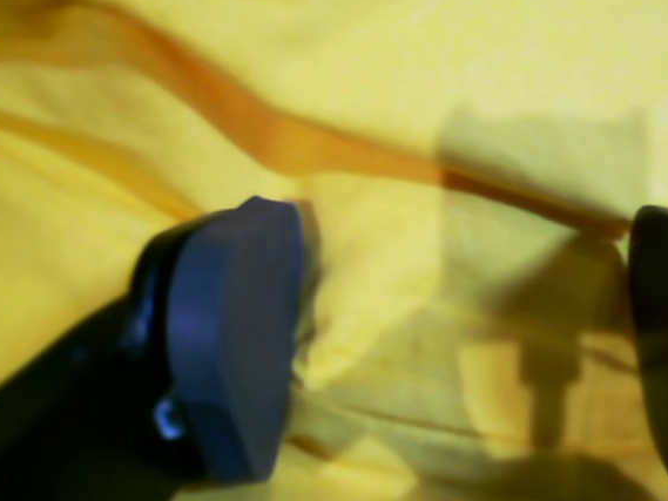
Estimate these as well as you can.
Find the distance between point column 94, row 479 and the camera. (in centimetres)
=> ~7.6 centimetres
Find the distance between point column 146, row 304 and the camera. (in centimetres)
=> ~8.3 centimetres
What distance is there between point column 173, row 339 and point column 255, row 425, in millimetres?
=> ~19 millimetres
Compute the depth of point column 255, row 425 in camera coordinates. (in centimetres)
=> ~9.0 centimetres
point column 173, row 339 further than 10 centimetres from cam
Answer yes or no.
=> no
